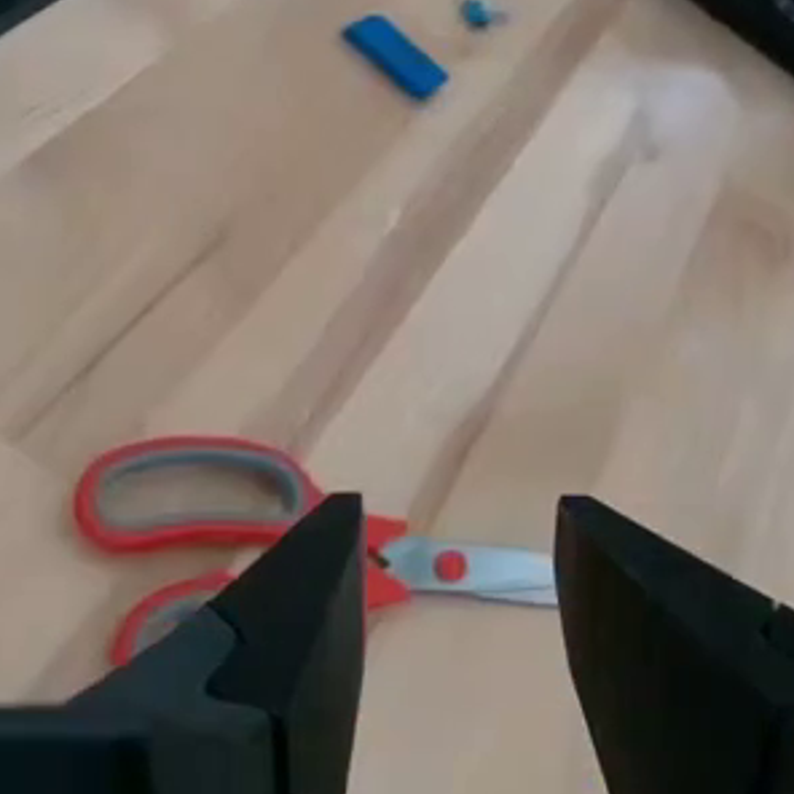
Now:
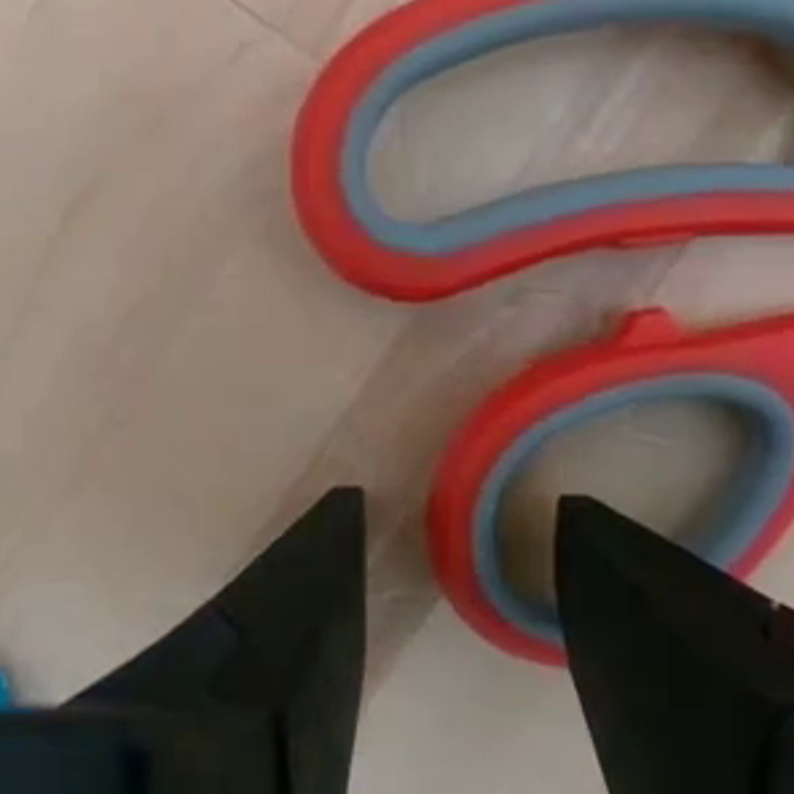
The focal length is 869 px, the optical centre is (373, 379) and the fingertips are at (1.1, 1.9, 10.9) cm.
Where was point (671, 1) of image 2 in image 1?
[229, 457]
